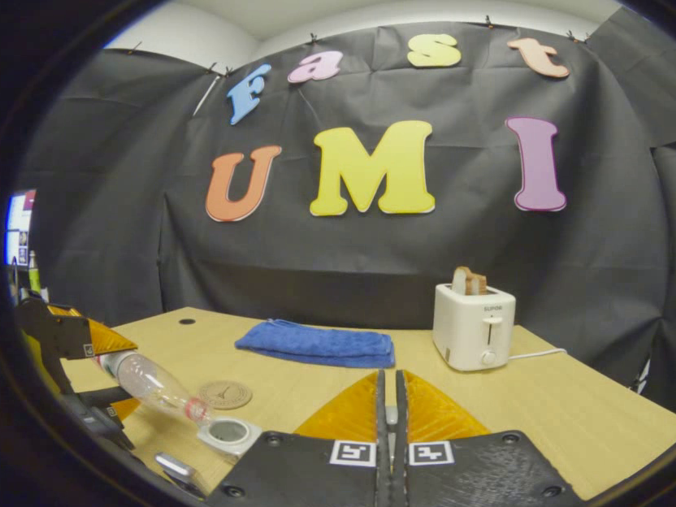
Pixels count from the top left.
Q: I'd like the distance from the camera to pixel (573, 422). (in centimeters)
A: 16.0 centimeters.
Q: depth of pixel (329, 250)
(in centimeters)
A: Estimated at 71.9 centimeters.
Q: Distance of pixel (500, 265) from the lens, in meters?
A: Somewhere near 0.563 meters.
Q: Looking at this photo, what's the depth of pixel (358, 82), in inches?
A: 28.9 inches.
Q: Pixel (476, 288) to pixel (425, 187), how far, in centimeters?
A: Roughly 33.1 centimeters.
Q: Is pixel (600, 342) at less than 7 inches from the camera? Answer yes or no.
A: No.
